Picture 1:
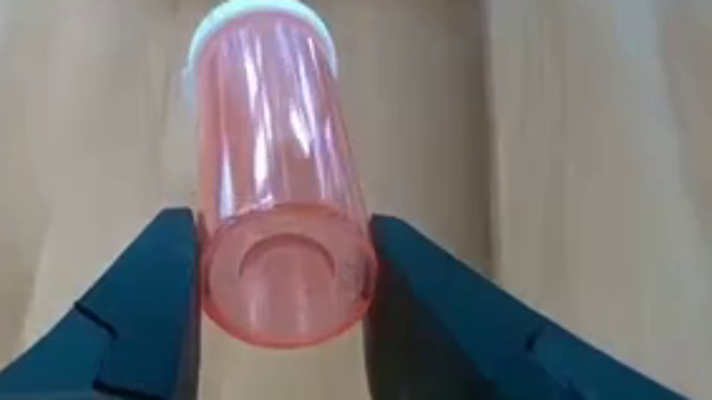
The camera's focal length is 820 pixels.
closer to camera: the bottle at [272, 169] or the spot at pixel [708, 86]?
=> bottle at [272, 169]
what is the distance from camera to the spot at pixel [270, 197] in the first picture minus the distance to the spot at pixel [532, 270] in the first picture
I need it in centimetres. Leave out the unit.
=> -27.6
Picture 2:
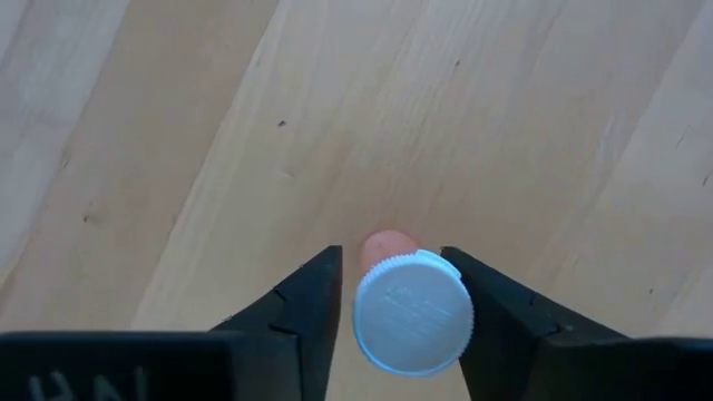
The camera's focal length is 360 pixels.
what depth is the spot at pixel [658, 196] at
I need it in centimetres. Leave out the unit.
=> 14.1
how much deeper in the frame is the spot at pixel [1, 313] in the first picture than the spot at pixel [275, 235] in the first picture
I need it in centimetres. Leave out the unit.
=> 25.8
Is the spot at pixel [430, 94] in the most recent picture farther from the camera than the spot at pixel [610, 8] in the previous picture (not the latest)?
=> No
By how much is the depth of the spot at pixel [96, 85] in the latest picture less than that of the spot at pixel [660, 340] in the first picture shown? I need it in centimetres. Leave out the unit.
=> 24.5
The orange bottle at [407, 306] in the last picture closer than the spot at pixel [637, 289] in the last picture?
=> Yes
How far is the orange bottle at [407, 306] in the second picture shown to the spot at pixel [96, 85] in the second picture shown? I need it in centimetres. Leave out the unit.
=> 13.9
